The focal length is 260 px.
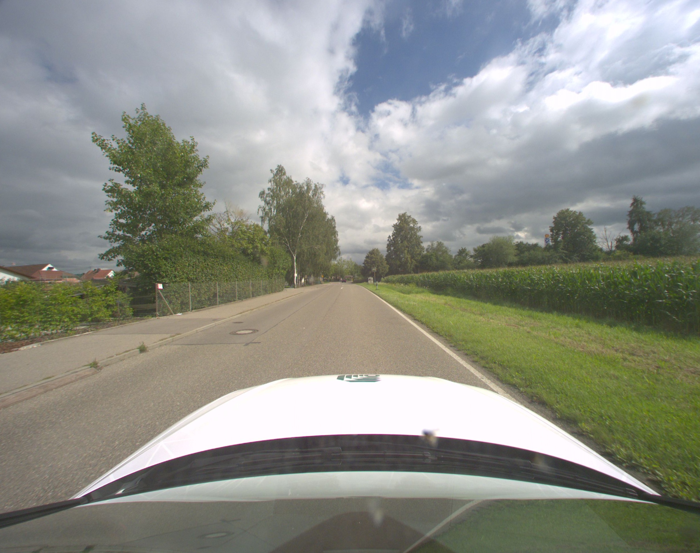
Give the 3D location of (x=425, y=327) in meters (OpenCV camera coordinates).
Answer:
(2.08, 1.53, 7.74)

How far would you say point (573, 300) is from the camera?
10.6 metres

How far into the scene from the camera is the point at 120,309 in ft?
29.1

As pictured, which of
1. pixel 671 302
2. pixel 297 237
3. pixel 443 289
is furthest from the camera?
pixel 297 237

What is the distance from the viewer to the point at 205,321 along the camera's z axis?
28.4 ft

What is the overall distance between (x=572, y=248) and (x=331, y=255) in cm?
7090

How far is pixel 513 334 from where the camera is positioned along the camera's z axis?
20.3 ft

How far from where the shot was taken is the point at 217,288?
14.3 metres

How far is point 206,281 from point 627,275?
1690 cm

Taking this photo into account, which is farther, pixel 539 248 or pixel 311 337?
pixel 539 248

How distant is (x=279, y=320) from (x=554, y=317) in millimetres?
9001

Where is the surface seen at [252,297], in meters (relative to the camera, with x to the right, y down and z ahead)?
(-7.44, 1.64, 19.01)

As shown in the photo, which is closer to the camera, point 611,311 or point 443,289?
point 611,311

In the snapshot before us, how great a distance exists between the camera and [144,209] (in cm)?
1188

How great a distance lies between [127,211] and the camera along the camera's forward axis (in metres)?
12.6

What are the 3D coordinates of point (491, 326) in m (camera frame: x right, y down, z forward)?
(3.71, 1.38, 7.10)

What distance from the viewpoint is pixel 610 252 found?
77.9 metres

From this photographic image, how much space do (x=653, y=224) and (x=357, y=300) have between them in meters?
106

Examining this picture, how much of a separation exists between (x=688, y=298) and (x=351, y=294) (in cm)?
1805

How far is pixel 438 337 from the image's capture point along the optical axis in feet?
21.1

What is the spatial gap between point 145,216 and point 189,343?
34.5ft

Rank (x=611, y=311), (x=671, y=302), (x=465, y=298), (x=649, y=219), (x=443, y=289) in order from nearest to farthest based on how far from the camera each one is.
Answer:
1. (x=671, y=302)
2. (x=611, y=311)
3. (x=465, y=298)
4. (x=443, y=289)
5. (x=649, y=219)
